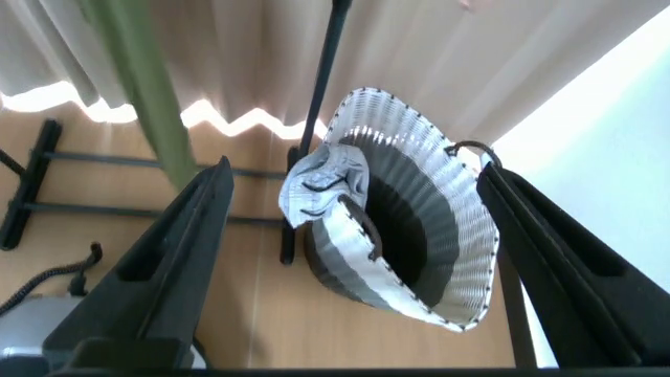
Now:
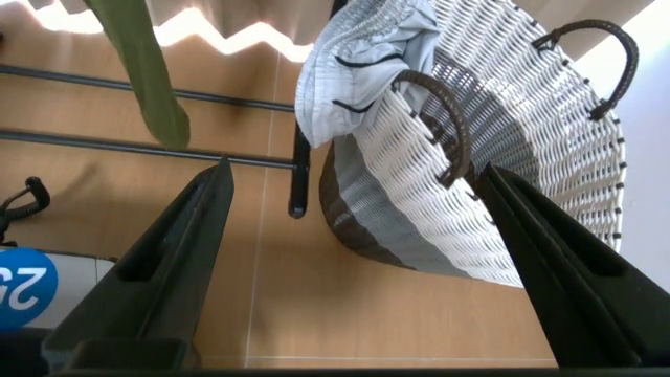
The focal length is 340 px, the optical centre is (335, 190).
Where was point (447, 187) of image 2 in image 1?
[374, 261]
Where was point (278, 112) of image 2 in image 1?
[272, 179]
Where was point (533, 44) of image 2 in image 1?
[445, 150]
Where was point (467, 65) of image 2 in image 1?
[407, 154]
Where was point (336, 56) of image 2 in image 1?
[302, 182]
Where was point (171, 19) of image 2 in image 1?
[186, 109]
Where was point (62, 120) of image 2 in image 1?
[107, 195]
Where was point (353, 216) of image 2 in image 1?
[326, 266]
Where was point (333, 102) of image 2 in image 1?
[300, 210]
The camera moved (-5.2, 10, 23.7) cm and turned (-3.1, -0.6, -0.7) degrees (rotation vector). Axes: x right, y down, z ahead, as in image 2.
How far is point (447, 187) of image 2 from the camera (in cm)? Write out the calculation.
Match in image 1: (374, 261)
Lens distortion: small
Without the rotation = (374, 261) rotated by (3.1, 0.6, 0.7) degrees = (376, 243)
Shift in x = 376 - 447 = -71 px
Pixels from centre = 376 - 335 = 41 px
Depth = (focal length * move right - pixels from centre * move ahead) / shift = (340 * (-5.2) - 41 * 23.7) / (-71) = (-1768 - 971.7) / (-71) = -2739.7 / (-71) = 38.6 cm
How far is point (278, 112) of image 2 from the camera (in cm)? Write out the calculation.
Match in image 1: (272, 179)
Lens distortion: small
Without the rotation = (272, 179) rotated by (3.1, 0.6, 0.7) degrees = (276, 160)
Shift in y = 160 - 112 = 48 px
Pixels from centre = 160 - 190 = -30 px
Depth = (focal length * move down - pixels from centre * move ahead) / shift = (340 * 10 - (-30) * 23.7) / 48 = (3400 - (-711)) / 48 = 4111 / 48 = 85.6 cm
